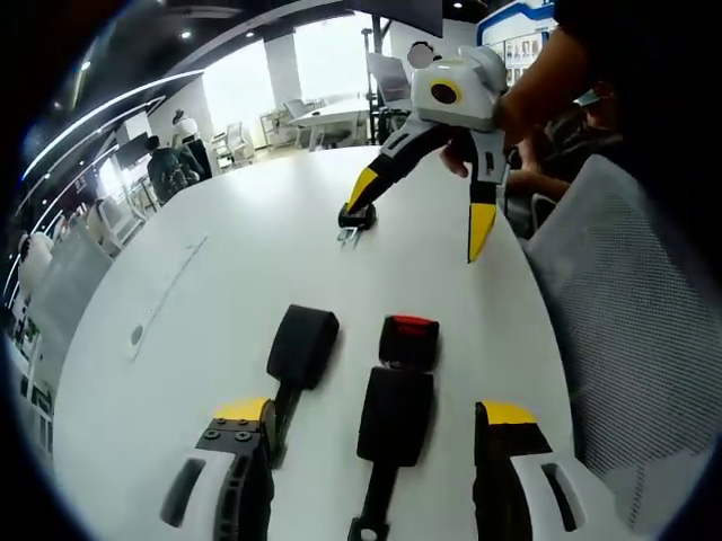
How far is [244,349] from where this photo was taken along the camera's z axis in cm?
23.0

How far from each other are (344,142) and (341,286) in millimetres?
2387

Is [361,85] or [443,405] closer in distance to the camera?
[443,405]

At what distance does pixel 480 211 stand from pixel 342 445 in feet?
0.740

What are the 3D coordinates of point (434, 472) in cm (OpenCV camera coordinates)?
(5.0, 14.5, 14.1)

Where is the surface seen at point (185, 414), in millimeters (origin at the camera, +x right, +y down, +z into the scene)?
(-207, 141, 177)

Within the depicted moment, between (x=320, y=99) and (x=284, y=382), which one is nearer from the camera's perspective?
(x=284, y=382)

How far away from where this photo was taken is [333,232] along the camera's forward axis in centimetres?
34.6

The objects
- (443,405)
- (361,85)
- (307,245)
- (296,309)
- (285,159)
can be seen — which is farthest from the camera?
(361,85)

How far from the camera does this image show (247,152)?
3.120 meters

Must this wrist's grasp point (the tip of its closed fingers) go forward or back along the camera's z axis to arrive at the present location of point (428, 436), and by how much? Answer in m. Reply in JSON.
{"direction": "forward", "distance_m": 0.047}

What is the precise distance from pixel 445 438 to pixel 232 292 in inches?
11.93

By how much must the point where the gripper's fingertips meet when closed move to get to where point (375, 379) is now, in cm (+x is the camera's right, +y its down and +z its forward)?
(-0.1, 1.1, 5.7)

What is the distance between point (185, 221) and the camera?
49.0cm

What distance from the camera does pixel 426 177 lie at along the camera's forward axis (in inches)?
17.75

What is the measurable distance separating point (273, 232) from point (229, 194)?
0.332 m

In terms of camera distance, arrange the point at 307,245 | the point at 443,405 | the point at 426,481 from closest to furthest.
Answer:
1. the point at 426,481
2. the point at 443,405
3. the point at 307,245

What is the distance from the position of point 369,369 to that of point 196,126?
209.77 inches

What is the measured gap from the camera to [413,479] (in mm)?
140

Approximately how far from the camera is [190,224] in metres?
0.466

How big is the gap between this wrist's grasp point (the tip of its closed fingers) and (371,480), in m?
0.092

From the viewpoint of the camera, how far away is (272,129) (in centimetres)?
319.9

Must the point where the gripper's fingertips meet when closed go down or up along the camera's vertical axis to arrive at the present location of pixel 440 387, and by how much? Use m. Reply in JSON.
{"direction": "down", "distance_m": 0.028}

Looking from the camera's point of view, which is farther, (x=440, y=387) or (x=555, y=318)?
(x=555, y=318)

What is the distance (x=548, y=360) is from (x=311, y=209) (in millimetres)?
420

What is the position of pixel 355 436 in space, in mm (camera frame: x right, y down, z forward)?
(-13, 122, 168)

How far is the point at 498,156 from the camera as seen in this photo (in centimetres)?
16.8
